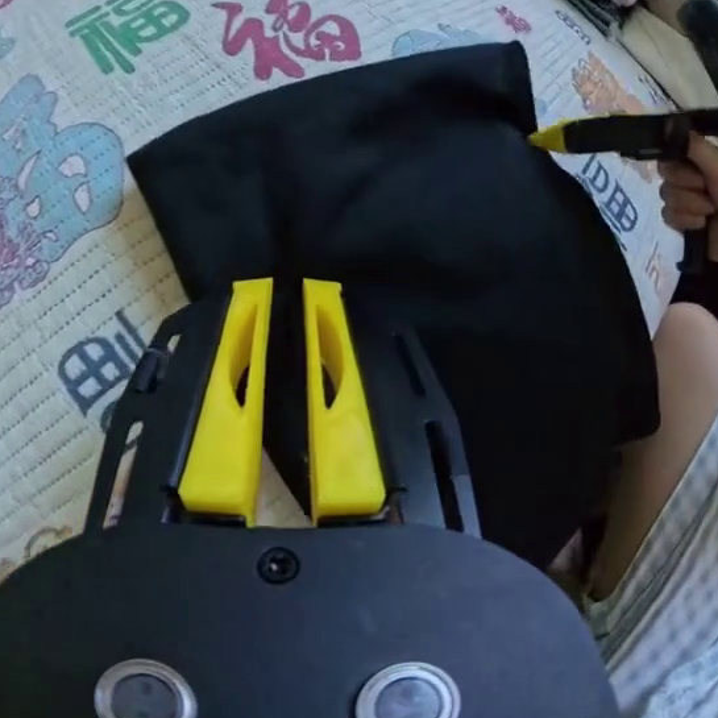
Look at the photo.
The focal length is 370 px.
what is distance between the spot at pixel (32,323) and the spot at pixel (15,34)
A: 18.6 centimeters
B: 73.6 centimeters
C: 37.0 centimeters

C

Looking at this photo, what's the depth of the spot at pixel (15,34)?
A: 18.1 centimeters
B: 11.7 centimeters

A

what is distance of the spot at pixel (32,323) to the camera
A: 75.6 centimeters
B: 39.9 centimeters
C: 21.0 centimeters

C

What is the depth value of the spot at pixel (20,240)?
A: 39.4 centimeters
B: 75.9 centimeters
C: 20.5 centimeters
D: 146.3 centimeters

C

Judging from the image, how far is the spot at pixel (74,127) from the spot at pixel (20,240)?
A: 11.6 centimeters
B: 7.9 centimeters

A

